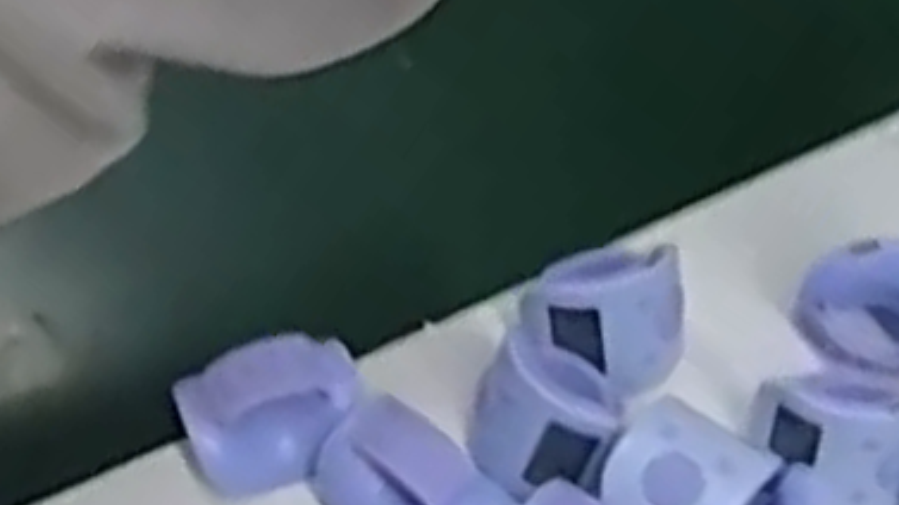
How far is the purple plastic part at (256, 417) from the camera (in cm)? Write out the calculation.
Edges: (174, 398), (358, 398)
True span ≈ 4.2 cm
Apparent span = 358 − 174 = 184 px
Focal length ≈ 1670 px
Distance = focal length × true span / apparent span = 1670 × 4.2 / 184 = 38.1 cm
